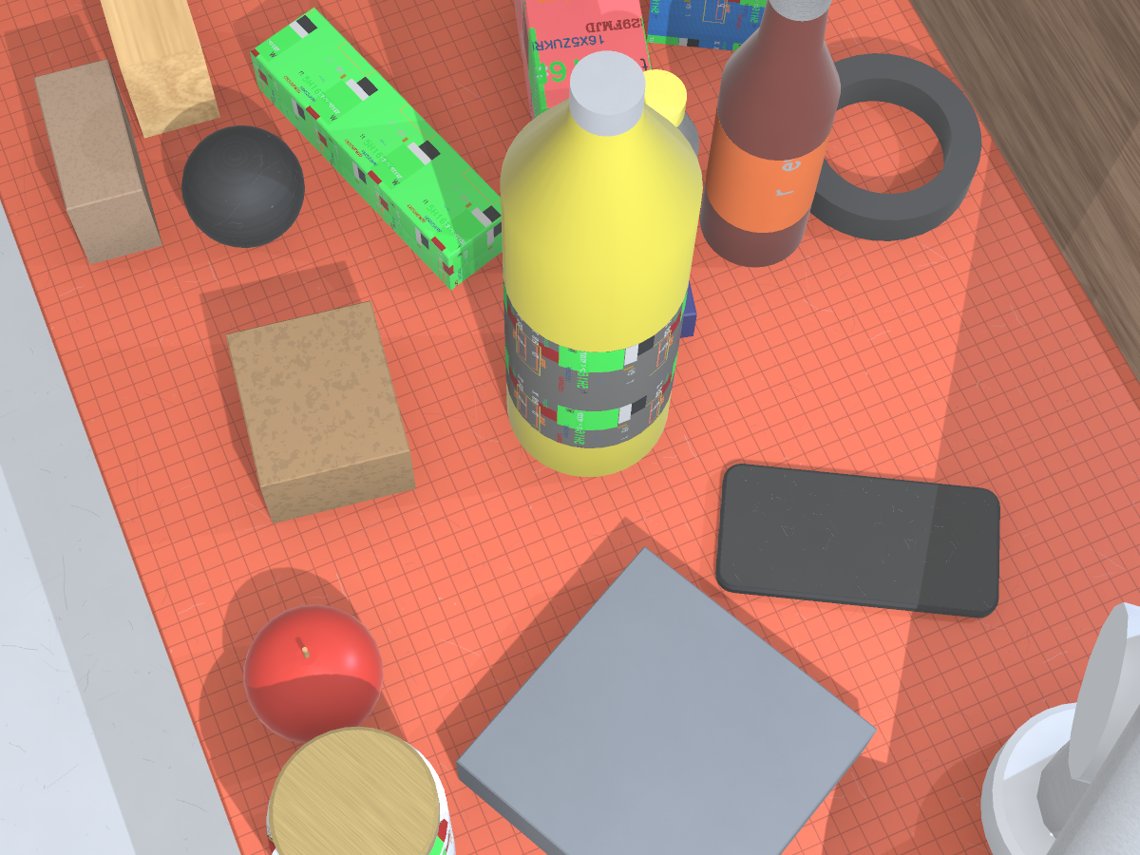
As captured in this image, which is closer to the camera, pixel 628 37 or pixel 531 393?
pixel 531 393

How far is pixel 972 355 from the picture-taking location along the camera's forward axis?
3.523 feet

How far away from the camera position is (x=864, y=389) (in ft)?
3.493

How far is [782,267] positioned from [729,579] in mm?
191

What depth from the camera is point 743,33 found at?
113.2 cm

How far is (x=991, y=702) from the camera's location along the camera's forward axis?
3.269ft

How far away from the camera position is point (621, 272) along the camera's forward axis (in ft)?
2.719

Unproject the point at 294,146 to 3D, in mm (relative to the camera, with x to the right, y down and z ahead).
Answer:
(-158, -161, 1119)

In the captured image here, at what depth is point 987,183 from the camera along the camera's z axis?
1.117 m

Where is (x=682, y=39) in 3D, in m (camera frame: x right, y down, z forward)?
(0.066, -0.228, 1.144)

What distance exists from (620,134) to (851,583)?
1.077 ft

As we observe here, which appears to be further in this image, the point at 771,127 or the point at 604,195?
the point at 771,127

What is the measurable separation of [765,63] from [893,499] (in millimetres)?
244

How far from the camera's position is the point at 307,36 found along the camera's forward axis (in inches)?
43.39

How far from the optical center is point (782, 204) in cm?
103.0

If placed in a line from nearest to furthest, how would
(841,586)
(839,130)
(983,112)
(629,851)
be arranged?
(629,851) < (841,586) < (839,130) < (983,112)

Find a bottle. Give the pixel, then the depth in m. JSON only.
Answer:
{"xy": [596, 270], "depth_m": 0.827}

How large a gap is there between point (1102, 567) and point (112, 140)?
22.57 inches

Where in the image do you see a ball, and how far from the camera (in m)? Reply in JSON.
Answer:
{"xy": [243, 186], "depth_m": 1.037}
